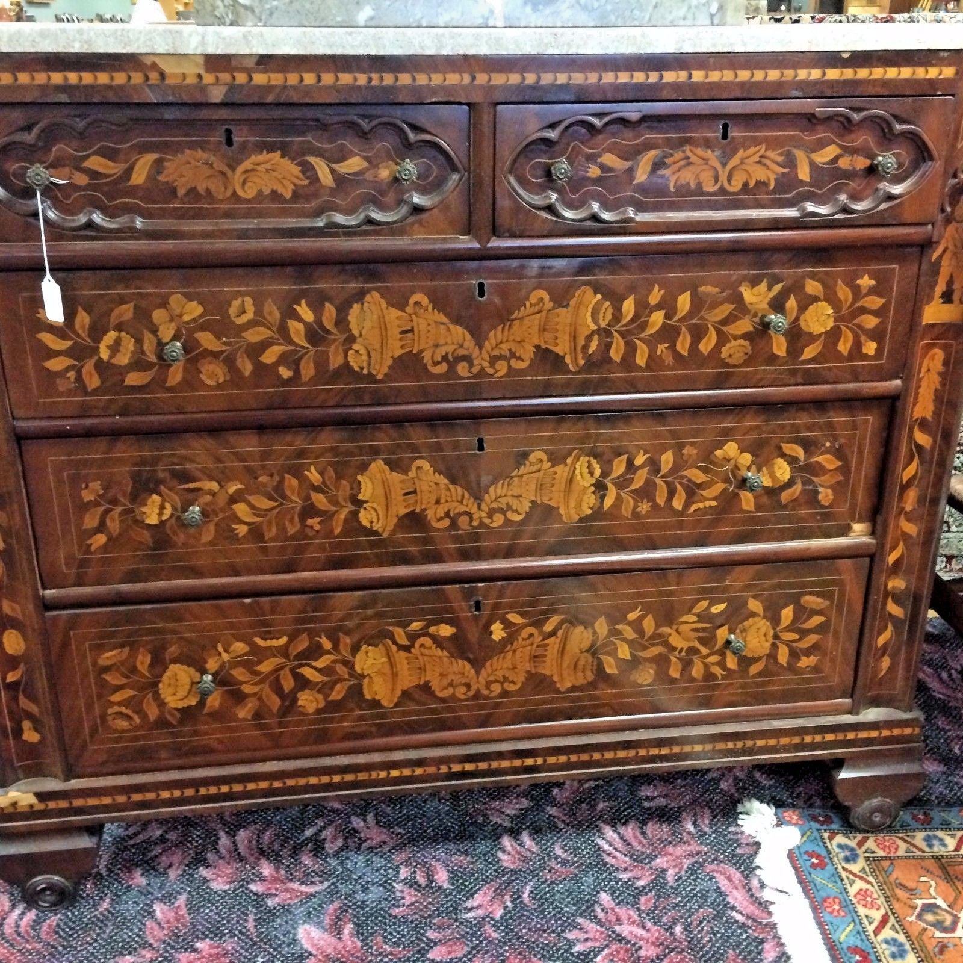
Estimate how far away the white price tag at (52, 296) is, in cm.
105.2
